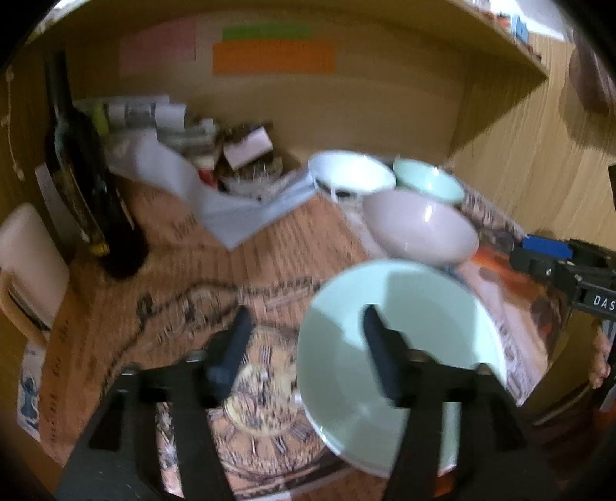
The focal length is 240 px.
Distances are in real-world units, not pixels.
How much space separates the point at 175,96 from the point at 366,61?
0.336m

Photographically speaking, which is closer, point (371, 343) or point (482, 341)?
point (371, 343)

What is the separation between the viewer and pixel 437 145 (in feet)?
1.498

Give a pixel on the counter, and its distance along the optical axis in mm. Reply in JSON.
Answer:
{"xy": [270, 247], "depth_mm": 287}

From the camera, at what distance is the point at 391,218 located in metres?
0.317

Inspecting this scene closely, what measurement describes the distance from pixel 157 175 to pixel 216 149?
0.094 meters

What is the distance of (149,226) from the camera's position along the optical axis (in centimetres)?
24.7

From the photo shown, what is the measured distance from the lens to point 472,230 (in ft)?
0.837

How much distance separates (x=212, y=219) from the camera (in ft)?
0.979

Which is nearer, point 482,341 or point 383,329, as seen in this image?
point 383,329

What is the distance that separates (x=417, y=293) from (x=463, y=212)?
29.8cm

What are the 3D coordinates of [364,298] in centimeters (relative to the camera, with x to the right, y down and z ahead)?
(5.1, 4.5, 20.6)

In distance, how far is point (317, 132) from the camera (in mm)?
402

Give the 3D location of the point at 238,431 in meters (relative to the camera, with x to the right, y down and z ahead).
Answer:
(-0.052, 0.136, 0.130)

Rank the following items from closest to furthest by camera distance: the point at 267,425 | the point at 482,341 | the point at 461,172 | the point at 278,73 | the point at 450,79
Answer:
the point at 267,425 < the point at 482,341 < the point at 278,73 < the point at 450,79 < the point at 461,172

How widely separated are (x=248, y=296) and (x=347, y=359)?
115 mm

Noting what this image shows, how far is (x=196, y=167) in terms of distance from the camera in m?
0.288

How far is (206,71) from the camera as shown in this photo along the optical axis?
0.277m
